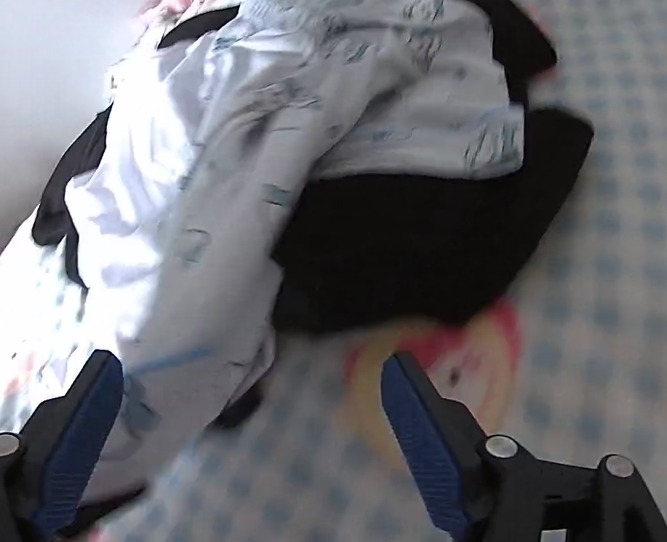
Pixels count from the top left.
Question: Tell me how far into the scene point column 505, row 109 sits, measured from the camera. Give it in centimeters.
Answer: 24.5cm

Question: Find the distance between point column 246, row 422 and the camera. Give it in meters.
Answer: 0.271m

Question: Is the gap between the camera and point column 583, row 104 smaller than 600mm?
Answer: yes

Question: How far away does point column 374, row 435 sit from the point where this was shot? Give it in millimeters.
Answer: 230mm

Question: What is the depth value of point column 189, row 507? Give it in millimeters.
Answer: 247mm

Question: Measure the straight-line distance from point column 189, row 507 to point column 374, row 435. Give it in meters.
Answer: 0.130m

